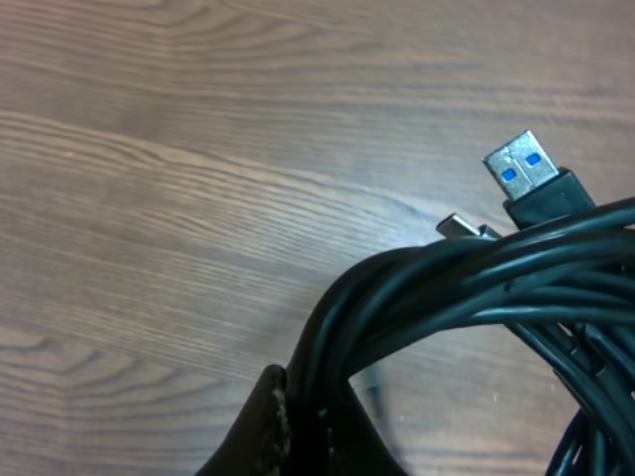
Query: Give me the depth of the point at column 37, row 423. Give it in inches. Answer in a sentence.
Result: The point at column 37, row 423 is at a depth of 12.0 in.
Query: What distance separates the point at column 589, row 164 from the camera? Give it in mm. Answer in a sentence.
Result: Along the camera's viewing axis, the point at column 589, row 164 is 334 mm out.
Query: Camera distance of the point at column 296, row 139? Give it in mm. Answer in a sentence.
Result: Along the camera's viewing axis, the point at column 296, row 139 is 334 mm out.
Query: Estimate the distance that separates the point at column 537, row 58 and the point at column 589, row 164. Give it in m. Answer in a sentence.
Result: Taking depth into account, the point at column 537, row 58 and the point at column 589, row 164 are 0.095 m apart.
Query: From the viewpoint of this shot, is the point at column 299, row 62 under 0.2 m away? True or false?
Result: False
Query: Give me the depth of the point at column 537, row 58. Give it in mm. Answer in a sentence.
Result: In camera coordinates, the point at column 537, row 58 has a depth of 346 mm.
